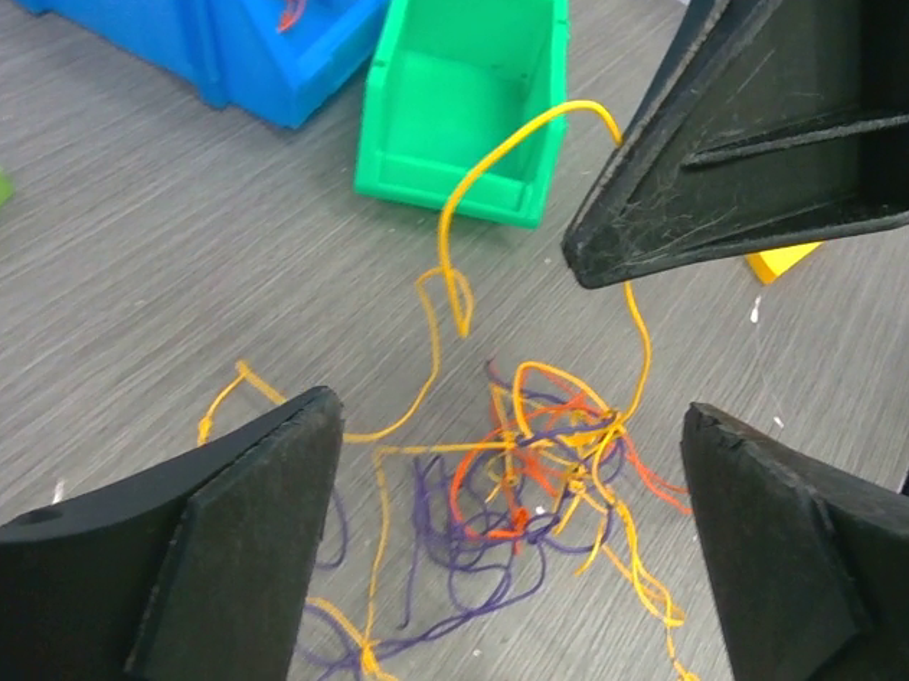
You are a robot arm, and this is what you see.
Which is closer to the end-of-arm tool, the blue bin at <202, 32> or the green plastic bin at <466, 77>? The blue bin.
